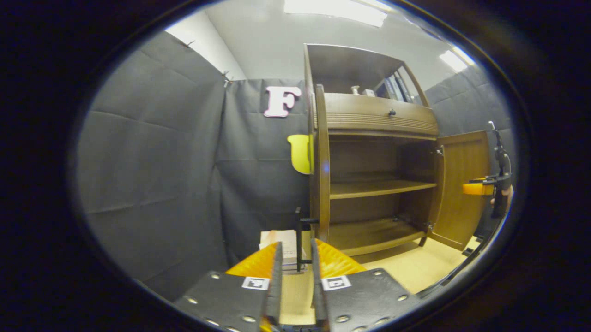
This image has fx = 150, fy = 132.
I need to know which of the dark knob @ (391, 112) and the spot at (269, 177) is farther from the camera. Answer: The spot at (269, 177).
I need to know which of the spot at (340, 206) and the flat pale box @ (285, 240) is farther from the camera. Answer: The spot at (340, 206).
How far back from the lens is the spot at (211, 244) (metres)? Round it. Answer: Roughly 0.72 m.
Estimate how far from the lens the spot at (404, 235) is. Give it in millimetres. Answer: Roughly 553 mm.
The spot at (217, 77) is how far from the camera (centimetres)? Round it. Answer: Roughly 97 cm.
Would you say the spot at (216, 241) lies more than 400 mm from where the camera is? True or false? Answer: True.
